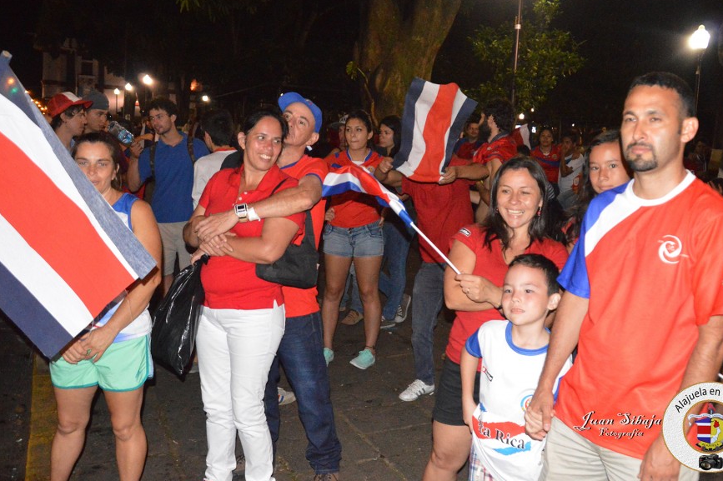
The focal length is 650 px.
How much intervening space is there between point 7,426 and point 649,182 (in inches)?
191

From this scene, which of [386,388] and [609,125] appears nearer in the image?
[386,388]

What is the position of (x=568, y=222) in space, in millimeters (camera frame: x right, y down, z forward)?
(1178, -104, 3674)

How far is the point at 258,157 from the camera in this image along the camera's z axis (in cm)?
361

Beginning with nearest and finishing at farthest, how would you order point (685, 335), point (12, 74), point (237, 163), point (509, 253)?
1. point (685, 335)
2. point (12, 74)
3. point (509, 253)
4. point (237, 163)

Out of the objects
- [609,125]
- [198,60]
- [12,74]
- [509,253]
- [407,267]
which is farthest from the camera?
[609,125]

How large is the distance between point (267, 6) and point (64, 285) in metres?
25.5

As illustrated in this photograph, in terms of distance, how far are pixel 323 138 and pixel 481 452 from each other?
14.2 metres

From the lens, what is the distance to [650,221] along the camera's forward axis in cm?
233

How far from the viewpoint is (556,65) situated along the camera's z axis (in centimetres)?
1417

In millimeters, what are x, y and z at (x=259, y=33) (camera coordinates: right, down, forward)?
(-4341, -8849, 28051)

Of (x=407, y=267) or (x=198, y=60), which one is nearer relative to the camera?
(x=407, y=267)

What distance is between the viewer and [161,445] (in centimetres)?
465

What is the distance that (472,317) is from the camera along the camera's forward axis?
328 centimetres

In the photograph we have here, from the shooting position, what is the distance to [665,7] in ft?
106

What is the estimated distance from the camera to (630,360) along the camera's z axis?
2327 millimetres

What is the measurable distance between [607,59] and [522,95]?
22.6m

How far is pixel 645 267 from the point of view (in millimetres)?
2302

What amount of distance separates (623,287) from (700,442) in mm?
578

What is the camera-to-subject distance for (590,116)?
3720 cm

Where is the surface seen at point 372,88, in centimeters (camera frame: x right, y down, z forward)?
(18, -251, 1078)

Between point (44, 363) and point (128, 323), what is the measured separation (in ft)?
11.4

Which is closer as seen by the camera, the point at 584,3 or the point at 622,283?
the point at 622,283
